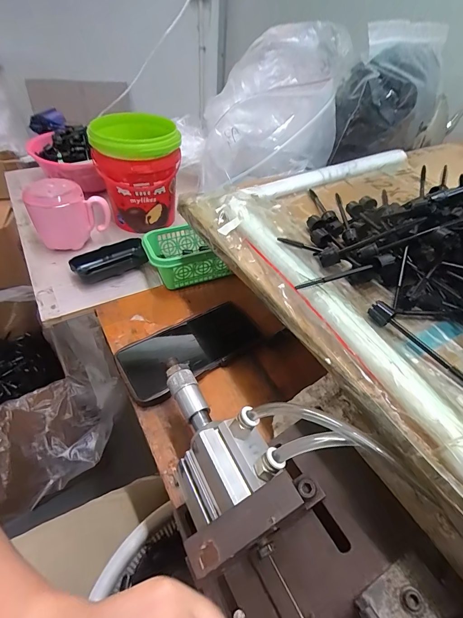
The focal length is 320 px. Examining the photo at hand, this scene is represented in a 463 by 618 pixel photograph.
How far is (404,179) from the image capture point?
46.2 cm

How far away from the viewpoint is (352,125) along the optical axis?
49.9 centimetres

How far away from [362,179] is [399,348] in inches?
11.57

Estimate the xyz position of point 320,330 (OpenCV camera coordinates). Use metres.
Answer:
(0.065, 0.016, 0.236)

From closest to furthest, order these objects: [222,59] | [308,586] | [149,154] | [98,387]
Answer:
[308,586] < [149,154] < [98,387] < [222,59]

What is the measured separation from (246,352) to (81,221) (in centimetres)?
32.3

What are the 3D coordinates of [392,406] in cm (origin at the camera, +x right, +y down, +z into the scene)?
(9.6, 5.8, 19.4)

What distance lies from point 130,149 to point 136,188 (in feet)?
0.182

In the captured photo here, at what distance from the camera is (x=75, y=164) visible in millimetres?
571

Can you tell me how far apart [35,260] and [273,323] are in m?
0.370

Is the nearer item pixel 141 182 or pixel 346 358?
pixel 346 358

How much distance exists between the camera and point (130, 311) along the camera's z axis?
1.410 ft

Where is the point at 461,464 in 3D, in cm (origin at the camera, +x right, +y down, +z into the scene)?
(11.8, 8.0, 16.7)

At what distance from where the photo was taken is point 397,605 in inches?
7.77

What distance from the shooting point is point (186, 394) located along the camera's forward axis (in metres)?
0.271

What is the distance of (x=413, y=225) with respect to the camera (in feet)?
0.878

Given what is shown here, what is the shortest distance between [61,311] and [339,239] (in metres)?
0.357

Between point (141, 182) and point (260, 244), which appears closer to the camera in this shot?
point (260, 244)

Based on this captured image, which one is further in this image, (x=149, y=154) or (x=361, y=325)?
(x=149, y=154)

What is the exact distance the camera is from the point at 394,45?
437mm

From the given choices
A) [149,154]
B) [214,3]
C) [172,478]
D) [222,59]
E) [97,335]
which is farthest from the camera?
[222,59]

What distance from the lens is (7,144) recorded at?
52.31 inches

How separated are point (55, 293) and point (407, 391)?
1.440ft
